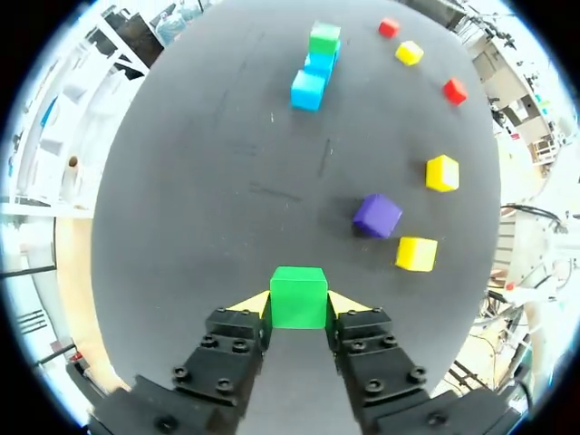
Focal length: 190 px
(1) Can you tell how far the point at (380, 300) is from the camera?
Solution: The depth is 18.4 centimetres.
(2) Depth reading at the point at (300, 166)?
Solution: Depth: 18.6 centimetres.
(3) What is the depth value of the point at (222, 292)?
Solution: I'd estimate 18.3 centimetres.
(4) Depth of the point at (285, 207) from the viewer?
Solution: Depth: 18.6 centimetres.
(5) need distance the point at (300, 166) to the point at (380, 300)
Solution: Close to 16.8 centimetres.
